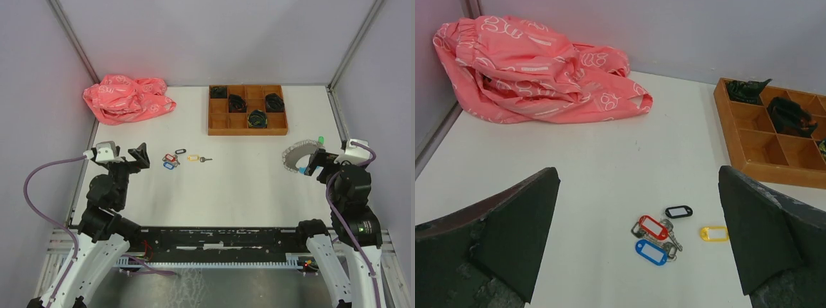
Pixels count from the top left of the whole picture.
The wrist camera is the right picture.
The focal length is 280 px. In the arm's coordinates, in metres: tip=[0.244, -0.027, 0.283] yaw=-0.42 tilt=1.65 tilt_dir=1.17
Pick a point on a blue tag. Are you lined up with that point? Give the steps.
Blue tag: at (651, 251)
Going straight down, the gripper lands at: (599, 303)
Gap right in the image ~ 0.067 m
Gap up in the image ~ 0.067 m
Image right, in the arm's axes = (cos(yaw), sin(yaw)) = (cos(-0.42), sin(-0.42)) = (0.913, -0.408)
Image up, in the arm's axes = (-sin(yaw), cos(yaw)) = (0.408, 0.913)
Move = gap right * image right + gap up * image up = 0.067 * (0.913, -0.408) + 0.067 * (0.408, 0.913) = (0.089, 0.034) m
New position = tip + move = (0.244, -0.027) + (0.089, 0.034) = (0.333, 0.007) m
Distance to move = sqrt(0.089**2 + 0.034**2) = 0.095 m
Lined up (within 0.02 m)? 0.095 >= 0.02, so no
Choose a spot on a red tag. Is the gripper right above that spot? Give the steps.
Red tag: at (653, 227)
Going straight down, the gripper lands at: (599, 303)
Gap right in the image ~ 0.070 m
Gap up in the image ~ 0.106 m
Image right, in the arm's axes = (cos(yaw), sin(yaw)) = (cos(-0.42), sin(-0.42)) = (0.913, -0.408)
Image up, in the arm's axes = (-sin(yaw), cos(yaw)) = (0.408, 0.913)
Move = gap right * image right + gap up * image up = 0.070 * (0.913, -0.408) + 0.106 * (0.408, 0.913) = (0.107, 0.068) m
New position = tip + move = (0.244, -0.027) + (0.107, 0.068) = (0.351, 0.041) m
Distance to move = sqrt(0.107**2 + 0.068**2) = 0.127 m
Lined up (within 0.02 m)? 0.127 >= 0.02, so no
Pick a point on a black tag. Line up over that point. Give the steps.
Black tag: at (678, 211)
Going straight down, the gripper lands at: (599, 303)
Gap right in the image ~ 0.113 m
Gap up in the image ~ 0.134 m
Image right, in the arm's axes = (cos(yaw), sin(yaw)) = (cos(-0.42), sin(-0.42)) = (0.913, -0.408)
Image up, in the arm's axes = (-sin(yaw), cos(yaw)) = (0.408, 0.913)
Move = gap right * image right + gap up * image up = 0.113 * (0.913, -0.408) + 0.134 * (0.408, 0.913) = (0.158, 0.076) m
New position = tip + move = (0.244, -0.027) + (0.158, 0.076) = (0.402, 0.049) m
Distance to move = sqrt(0.158**2 + 0.076**2) = 0.175 m
Already lined up (within 0.02 m)? 0.175 >= 0.02, so no
